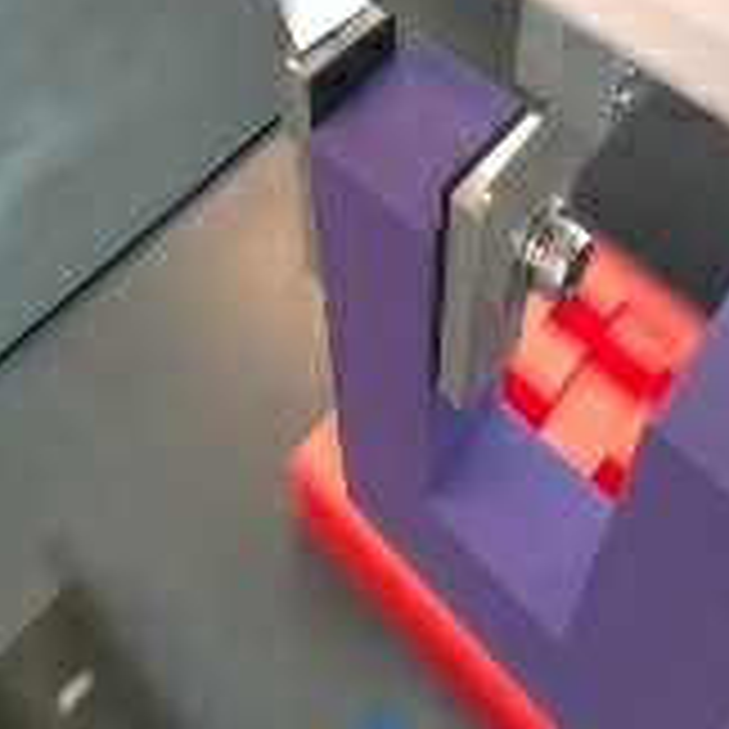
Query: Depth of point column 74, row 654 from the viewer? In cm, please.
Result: 39.8 cm
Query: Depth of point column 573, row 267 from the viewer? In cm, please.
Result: 11.2 cm
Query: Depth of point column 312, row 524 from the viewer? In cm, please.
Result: 43.6 cm
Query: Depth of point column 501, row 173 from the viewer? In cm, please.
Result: 11.3 cm
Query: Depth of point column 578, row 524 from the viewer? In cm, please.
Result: 16.3 cm
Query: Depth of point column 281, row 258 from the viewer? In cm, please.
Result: 54.8 cm
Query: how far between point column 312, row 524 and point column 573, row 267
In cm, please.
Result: 34.2 cm
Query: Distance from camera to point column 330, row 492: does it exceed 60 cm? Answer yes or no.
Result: no
